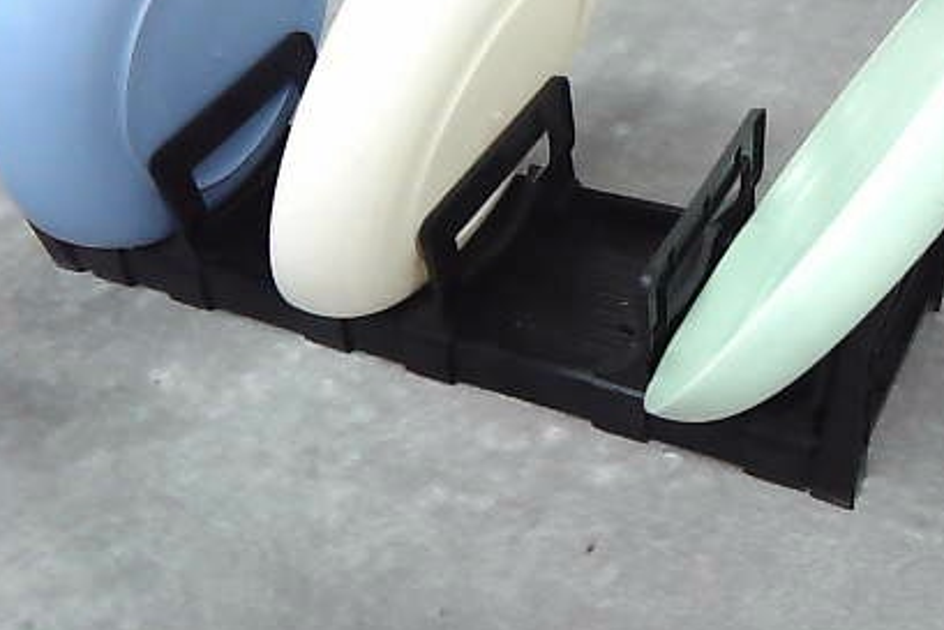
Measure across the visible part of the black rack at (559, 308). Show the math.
Real size ≈ 12.1 cm
Edge pixels: (453, 382), (543, 88)
Size in pixels = √((543 − 453)² + (382 − 88)²) = 307 px
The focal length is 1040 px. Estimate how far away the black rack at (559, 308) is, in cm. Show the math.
Distance from the camera = focal length × real size / size in pixels = 1040 × 12.1 / 307 = 41.0 cm
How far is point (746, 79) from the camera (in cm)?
53.4
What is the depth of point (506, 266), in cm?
44.9
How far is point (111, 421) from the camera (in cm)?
43.7
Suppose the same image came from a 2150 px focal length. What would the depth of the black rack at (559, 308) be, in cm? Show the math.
Distance from the camera = focal length × real size / size in pixels = 2150 × 12.1 / 307 = 84.7 cm
